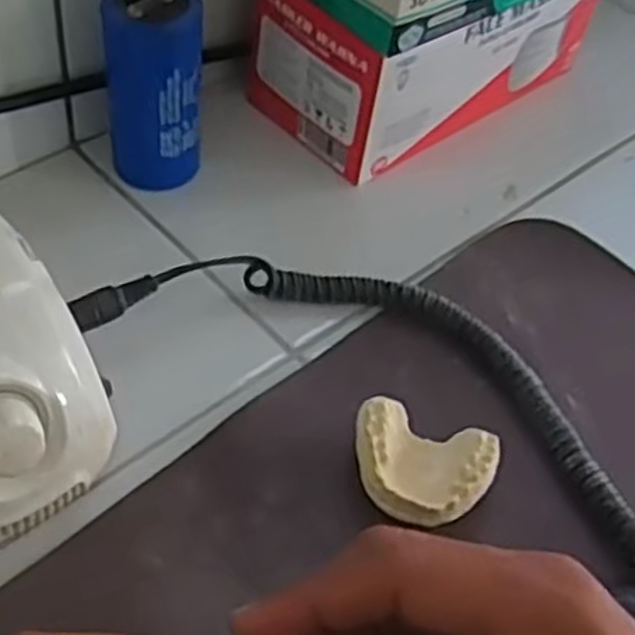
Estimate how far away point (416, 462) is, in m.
0.37
